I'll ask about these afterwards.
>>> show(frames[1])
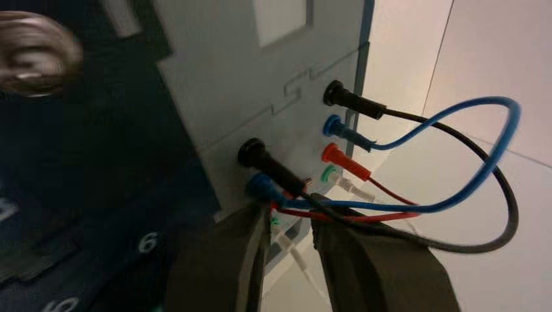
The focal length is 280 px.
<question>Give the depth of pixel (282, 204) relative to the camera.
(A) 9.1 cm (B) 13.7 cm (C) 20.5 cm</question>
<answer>B</answer>
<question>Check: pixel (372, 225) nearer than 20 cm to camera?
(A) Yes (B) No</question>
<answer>A</answer>
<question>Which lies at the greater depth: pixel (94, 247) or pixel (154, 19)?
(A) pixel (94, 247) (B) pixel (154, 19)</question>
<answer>A</answer>
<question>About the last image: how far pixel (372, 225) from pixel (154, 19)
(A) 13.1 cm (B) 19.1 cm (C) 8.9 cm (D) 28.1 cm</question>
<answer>C</answer>
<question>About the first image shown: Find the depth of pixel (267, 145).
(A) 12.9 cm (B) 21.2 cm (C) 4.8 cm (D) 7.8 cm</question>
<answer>A</answer>
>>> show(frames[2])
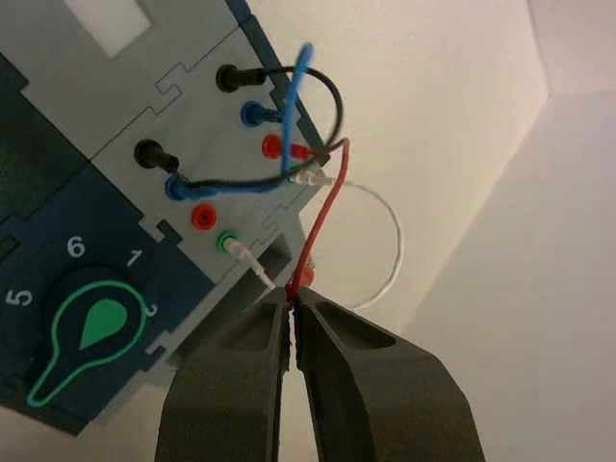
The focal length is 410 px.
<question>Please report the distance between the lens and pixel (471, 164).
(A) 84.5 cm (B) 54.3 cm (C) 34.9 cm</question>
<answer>B</answer>
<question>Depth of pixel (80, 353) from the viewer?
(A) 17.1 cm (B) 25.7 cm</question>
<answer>A</answer>
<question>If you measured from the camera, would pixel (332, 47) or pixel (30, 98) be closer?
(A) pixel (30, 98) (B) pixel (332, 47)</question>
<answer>A</answer>
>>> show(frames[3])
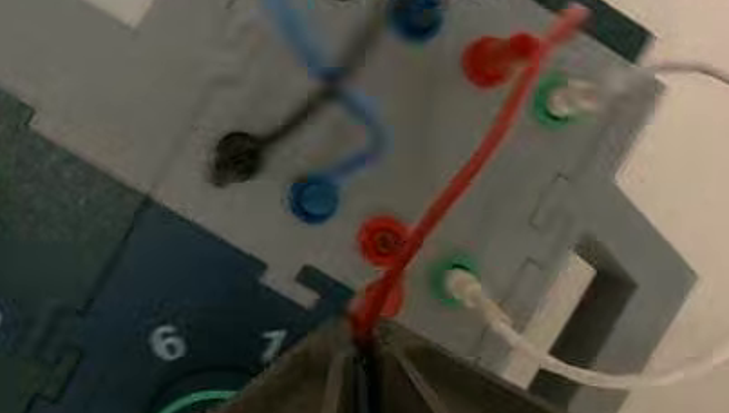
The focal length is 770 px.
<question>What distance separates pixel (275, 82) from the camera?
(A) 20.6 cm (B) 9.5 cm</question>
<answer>A</answer>
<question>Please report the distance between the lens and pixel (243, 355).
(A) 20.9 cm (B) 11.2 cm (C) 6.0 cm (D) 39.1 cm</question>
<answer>A</answer>
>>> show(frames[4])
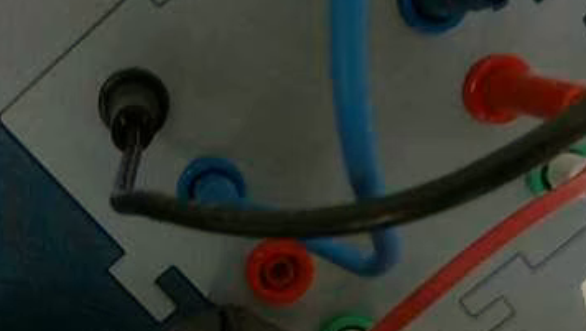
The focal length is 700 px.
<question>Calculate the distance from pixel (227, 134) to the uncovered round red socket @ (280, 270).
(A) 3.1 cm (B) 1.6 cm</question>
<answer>A</answer>
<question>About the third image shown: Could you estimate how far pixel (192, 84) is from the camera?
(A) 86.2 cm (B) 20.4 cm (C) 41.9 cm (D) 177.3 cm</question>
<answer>B</answer>
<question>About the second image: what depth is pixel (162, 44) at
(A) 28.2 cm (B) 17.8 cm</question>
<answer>B</answer>
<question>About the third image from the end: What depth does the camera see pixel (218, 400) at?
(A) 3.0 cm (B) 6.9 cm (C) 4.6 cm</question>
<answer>B</answer>
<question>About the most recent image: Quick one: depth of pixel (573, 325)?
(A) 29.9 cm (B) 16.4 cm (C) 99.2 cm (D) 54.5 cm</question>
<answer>B</answer>
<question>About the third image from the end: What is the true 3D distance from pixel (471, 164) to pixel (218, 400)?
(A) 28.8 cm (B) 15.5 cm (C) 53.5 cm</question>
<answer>C</answer>
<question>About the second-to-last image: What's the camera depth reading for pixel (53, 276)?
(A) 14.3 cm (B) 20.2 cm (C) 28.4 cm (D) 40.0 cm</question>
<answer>B</answer>
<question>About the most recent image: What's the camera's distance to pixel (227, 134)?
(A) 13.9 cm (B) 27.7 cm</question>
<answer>A</answer>
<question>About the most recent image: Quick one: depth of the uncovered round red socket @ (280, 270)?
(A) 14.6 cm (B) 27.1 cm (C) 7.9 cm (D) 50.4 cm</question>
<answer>A</answer>
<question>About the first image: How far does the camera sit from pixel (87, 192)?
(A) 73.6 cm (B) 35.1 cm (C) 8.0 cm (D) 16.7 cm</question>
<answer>C</answer>
